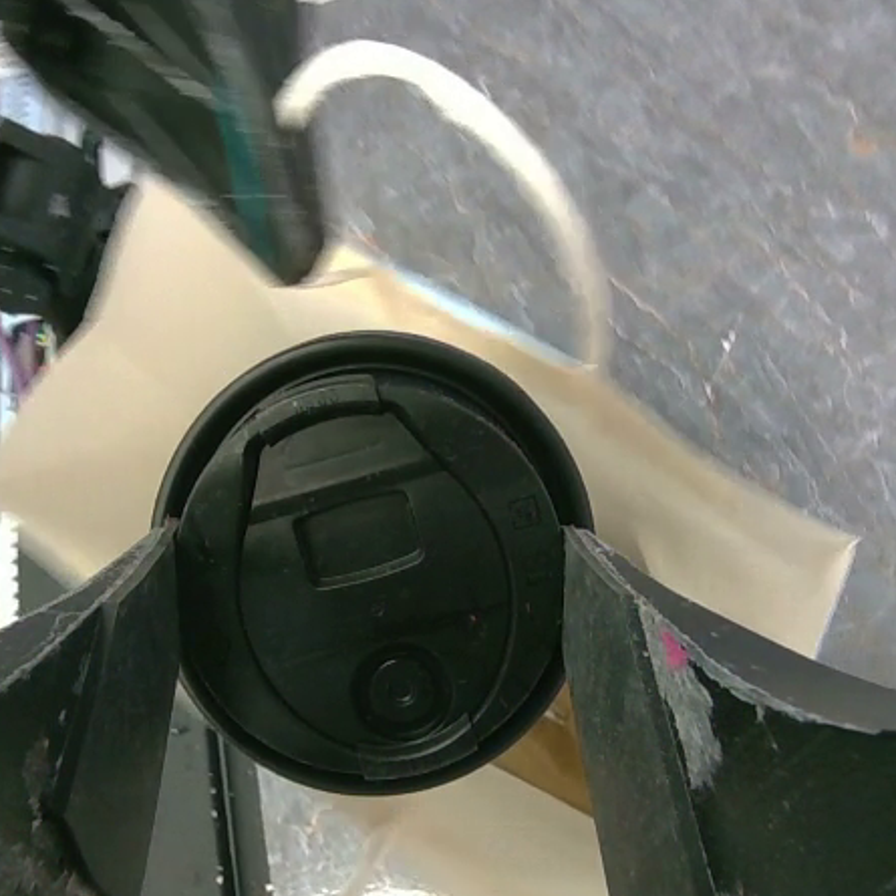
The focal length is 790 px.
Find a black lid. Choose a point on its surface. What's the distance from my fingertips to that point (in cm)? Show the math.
Where the fingertips would meet: at (374, 551), depth ≈ 14.9 cm
Black lid: at (373, 494), depth ≈ 14.1 cm
Ahead = object depth - fingertip depth = 14.1 - 14.9 = -0.8 cm
Right of the fingertips ≈ 0.0 cm
Down from the fingertips ≈ -1.1 cm
Total distance = sqrt(ahead^2 + right^2 + down^2) = sqrt((-0.8)^2 + 0.0^2 + (-1.1)^2) = 1.4 cm
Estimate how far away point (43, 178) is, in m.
0.422
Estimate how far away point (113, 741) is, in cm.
10.5
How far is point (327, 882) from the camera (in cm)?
40.7
